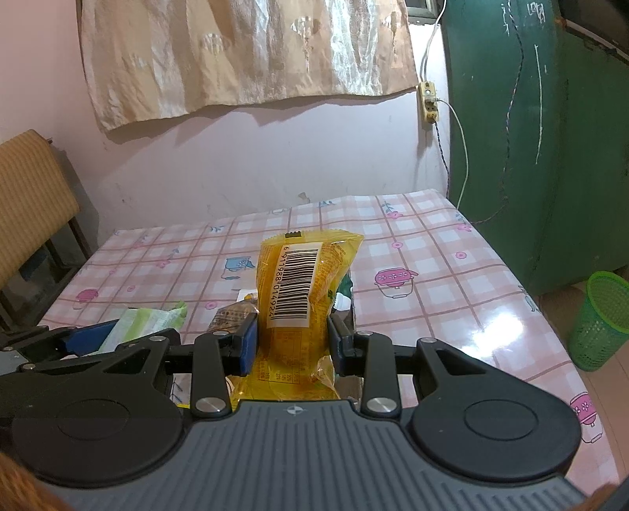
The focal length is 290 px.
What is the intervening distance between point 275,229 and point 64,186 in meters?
0.945

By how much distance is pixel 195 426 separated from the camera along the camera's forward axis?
47 mm

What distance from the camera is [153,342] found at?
8.0 centimetres

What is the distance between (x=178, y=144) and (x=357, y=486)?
1.128 meters

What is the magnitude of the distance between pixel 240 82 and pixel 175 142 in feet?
1.066

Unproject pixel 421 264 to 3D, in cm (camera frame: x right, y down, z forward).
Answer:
(18.6, 2.6, 40.8)

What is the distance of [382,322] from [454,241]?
21.8cm

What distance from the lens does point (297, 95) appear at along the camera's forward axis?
885 millimetres

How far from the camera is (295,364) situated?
113mm

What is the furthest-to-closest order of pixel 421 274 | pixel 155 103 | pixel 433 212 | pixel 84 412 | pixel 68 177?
pixel 68 177
pixel 155 103
pixel 433 212
pixel 421 274
pixel 84 412

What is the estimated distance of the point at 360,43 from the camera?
81.7 centimetres

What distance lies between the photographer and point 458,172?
0.977 m

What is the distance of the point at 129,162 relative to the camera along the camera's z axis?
984mm

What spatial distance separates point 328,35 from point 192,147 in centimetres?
64.0

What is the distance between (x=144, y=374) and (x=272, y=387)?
0.061m

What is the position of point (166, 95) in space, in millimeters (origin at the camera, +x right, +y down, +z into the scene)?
(-461, -536, 849)

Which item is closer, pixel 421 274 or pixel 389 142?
pixel 421 274

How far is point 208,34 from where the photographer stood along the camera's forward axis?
2.487 feet

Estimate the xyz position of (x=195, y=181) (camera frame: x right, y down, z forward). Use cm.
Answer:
(-39.7, -25.7, 106.0)

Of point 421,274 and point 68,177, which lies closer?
point 421,274

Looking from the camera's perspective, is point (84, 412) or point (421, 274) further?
point (421, 274)

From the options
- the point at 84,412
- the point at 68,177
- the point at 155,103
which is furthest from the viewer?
the point at 68,177

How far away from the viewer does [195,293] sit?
1.425ft
